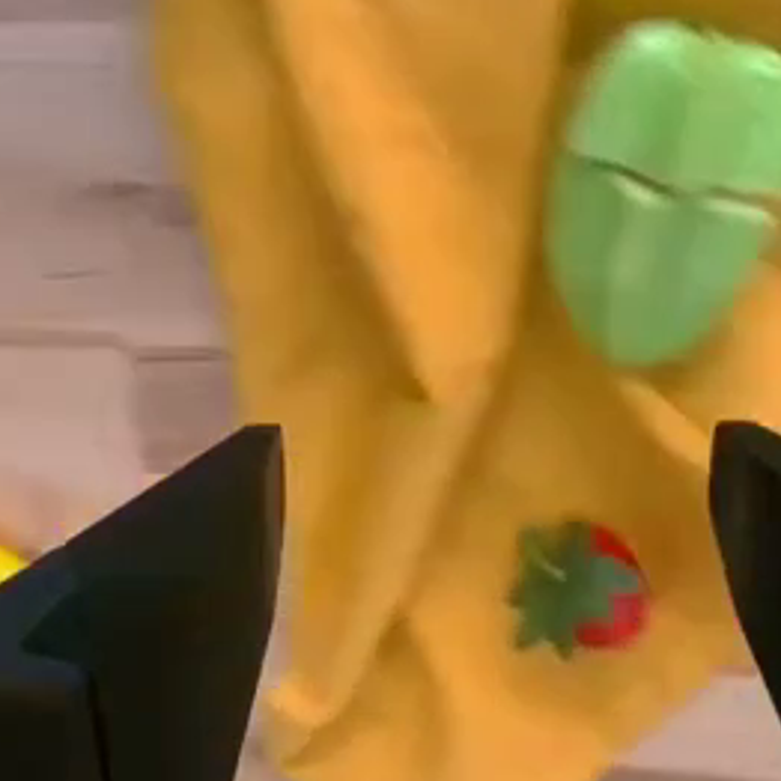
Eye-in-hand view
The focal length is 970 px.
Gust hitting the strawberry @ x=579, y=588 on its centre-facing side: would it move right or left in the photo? Right.
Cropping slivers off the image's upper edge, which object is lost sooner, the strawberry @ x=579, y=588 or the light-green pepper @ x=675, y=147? The light-green pepper.
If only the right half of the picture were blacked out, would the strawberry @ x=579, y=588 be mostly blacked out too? Yes.
